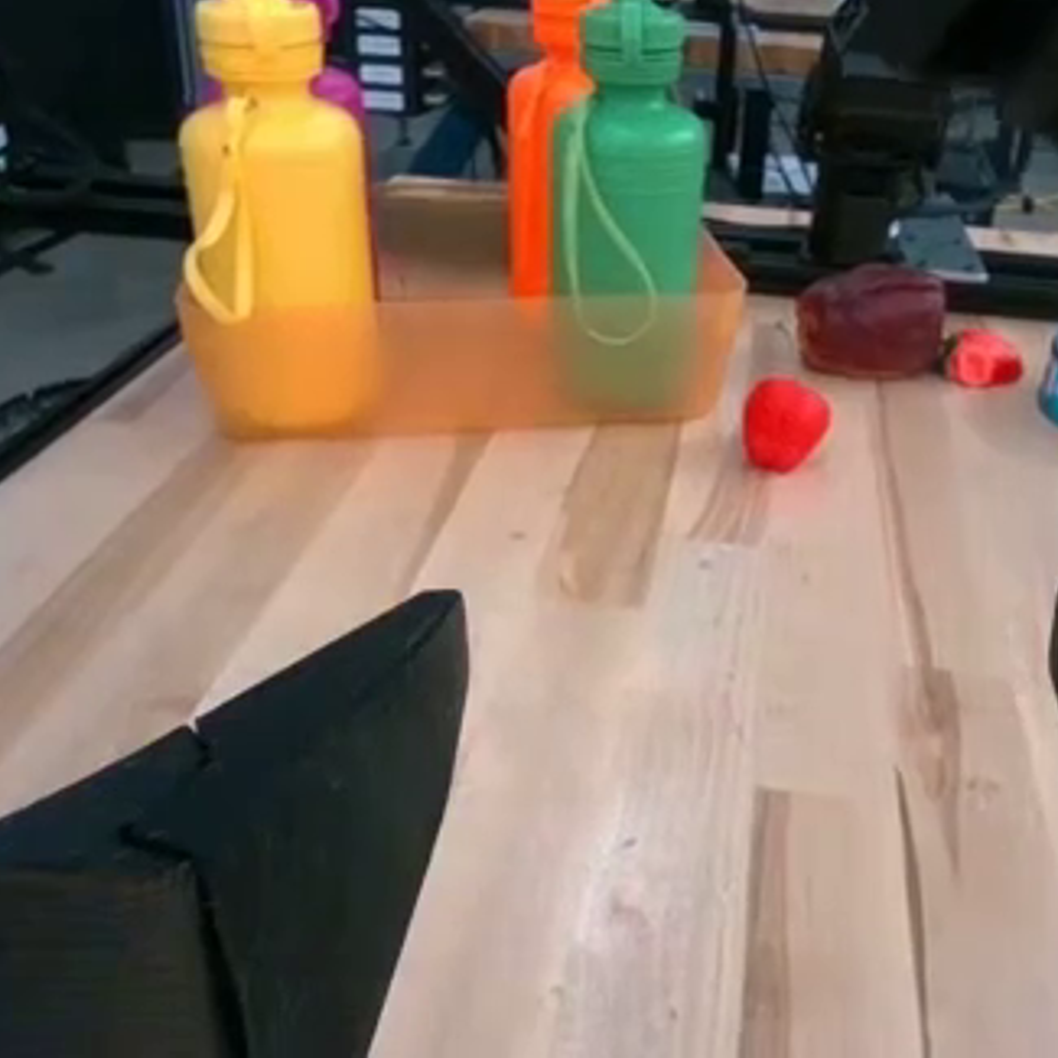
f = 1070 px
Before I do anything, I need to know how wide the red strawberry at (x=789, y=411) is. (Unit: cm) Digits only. 4
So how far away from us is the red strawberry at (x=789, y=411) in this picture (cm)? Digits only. 48
